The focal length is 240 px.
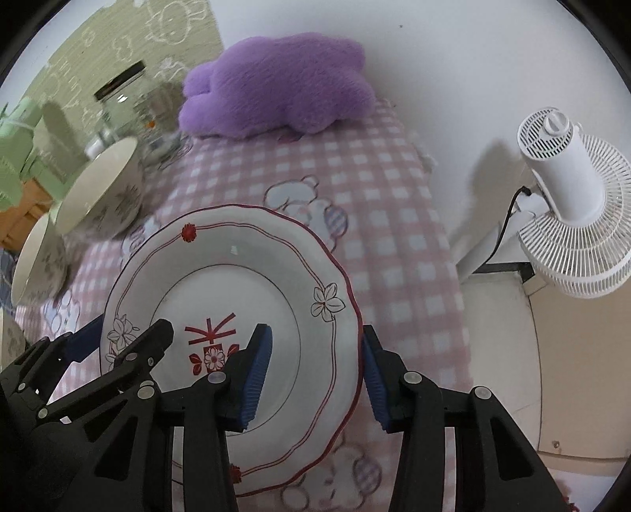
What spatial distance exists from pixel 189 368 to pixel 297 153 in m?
0.210

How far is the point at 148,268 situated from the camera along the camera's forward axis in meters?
0.146

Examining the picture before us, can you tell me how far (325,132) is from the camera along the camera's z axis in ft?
0.761

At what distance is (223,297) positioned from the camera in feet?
0.509

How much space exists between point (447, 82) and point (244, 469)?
0.473m

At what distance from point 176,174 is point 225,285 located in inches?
6.79

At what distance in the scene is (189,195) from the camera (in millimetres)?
213

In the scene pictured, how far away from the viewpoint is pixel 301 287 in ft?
0.449

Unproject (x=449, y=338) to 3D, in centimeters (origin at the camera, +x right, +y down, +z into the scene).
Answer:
(8.9, 4.4, 13.6)

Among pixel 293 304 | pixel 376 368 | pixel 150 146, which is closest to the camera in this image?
pixel 376 368

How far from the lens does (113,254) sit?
196 millimetres

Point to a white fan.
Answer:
(572, 205)

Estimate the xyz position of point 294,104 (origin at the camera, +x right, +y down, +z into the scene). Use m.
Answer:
(-0.019, -0.166, 0.201)

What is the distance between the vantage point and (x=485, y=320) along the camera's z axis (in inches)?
32.32

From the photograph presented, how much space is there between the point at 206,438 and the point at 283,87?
10.42 inches

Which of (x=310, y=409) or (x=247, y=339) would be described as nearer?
(x=310, y=409)

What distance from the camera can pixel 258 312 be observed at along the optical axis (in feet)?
0.488

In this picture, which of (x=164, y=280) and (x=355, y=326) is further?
(x=164, y=280)
